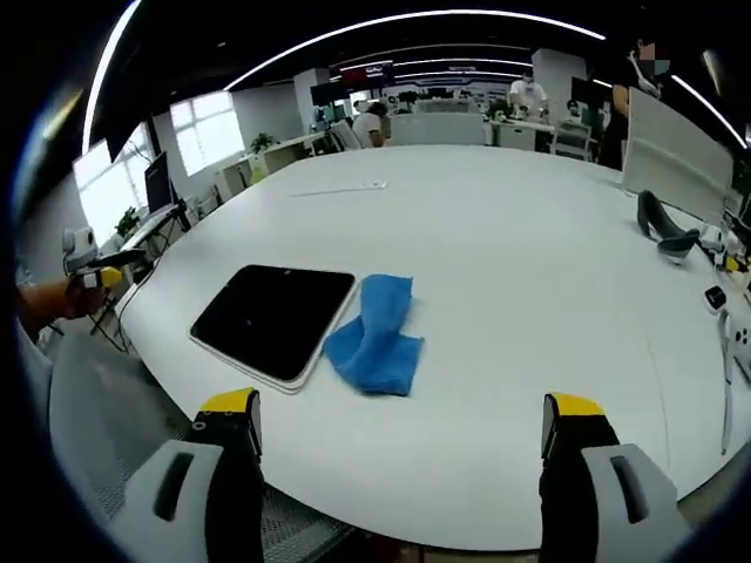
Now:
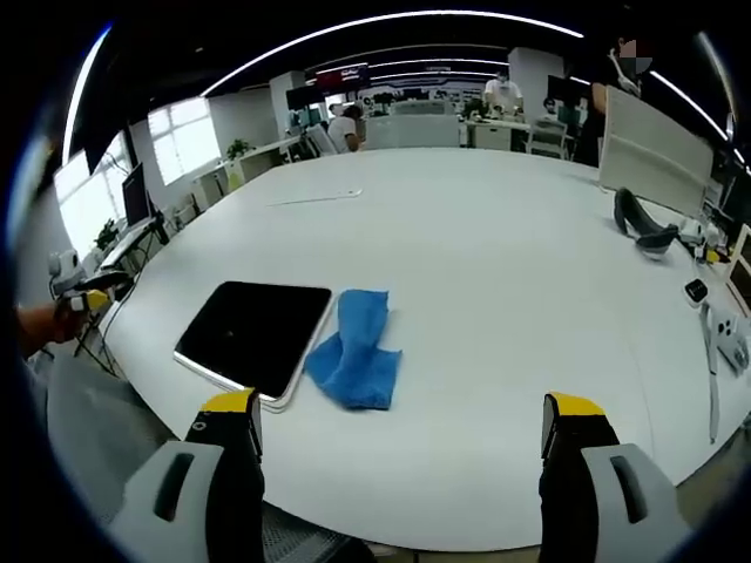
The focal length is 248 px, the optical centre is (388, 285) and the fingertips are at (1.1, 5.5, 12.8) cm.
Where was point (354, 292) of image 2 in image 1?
[379, 277]
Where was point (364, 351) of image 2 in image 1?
[386, 336]
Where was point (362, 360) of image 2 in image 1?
[383, 345]
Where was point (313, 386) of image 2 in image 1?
[331, 369]
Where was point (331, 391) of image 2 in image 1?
[349, 374]
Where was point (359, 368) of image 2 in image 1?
[380, 353]
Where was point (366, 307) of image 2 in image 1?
[390, 293]
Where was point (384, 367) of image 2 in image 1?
[405, 353]
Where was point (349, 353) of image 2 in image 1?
[370, 337]
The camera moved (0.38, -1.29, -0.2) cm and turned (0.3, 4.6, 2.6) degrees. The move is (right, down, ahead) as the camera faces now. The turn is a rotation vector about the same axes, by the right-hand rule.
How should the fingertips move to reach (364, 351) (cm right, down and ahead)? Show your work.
In image 1: (386, 336)
Lens distortion: too large to triangulate
Depth: about 21.7 cm
Right of the camera = (x - centre x) * depth / focal length = (364 - 388) * 21.7 / 248 = -2.1 cm
Down from the camera = (y - centre y) * depth / focal length = (351 - 285) * 21.7 / 248 = 5.8 cm
From the fingertips = (right, down, depth) - fingertips = (-2.1, 5.8, 21.7) - (1.1, 5.5, 12.8) = (-3.2, 0.3, 8.9) cm
Between the fingers? no
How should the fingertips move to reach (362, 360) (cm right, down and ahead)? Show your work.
In image 1: (383, 345)
Lens distortion: too large to triangulate
Depth: about 21.2 cm
Right of the camera: about -2.3 cm
Down from the camera: about 6.7 cm
From the fingertips = (right, down, depth) - fingertips = (-2.3, 6.7, 21.2) - (1.1, 5.5, 12.8) = (-3.4, 1.2, 8.4) cm
Between the fingers? no
